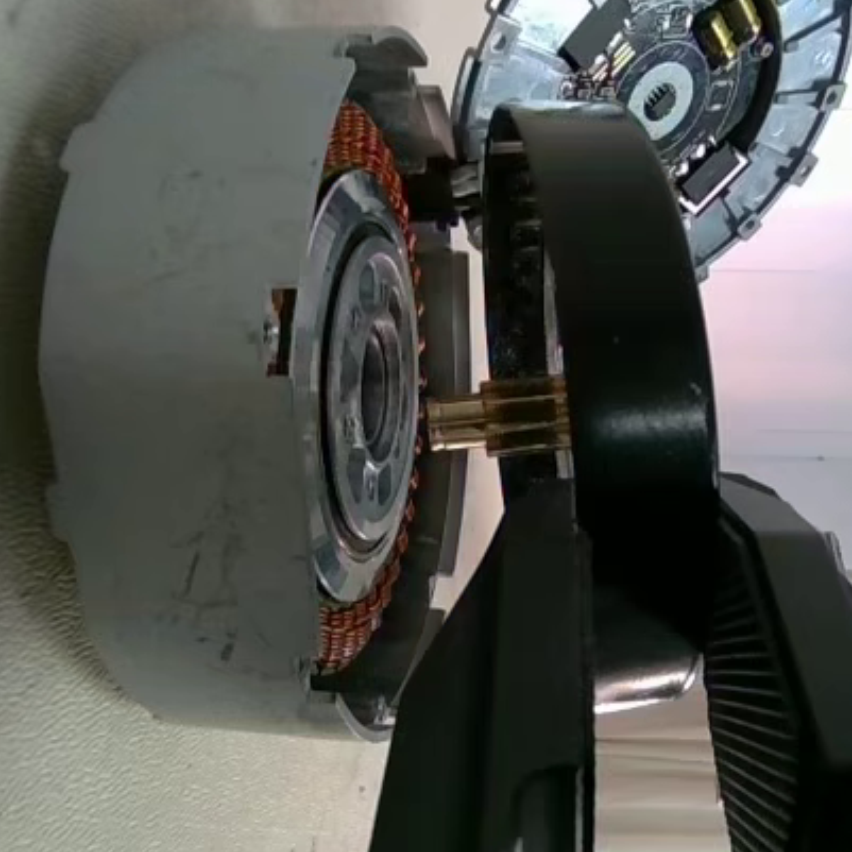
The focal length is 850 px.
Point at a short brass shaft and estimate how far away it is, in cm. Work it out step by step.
Pixel: (489, 417)
Edge pixels: (496, 380), (501, 454)
Span in the image = sqrt((501 - 496)**2 + (454 - 380)**2) = 74 px
Actual span ~ 1.1 cm
Distance = focal length * actual span / span in the image = 850 * 1.1 / 74 = 12.6 cm
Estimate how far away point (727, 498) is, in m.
0.087
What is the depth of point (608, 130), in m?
0.099
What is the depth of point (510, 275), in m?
0.157
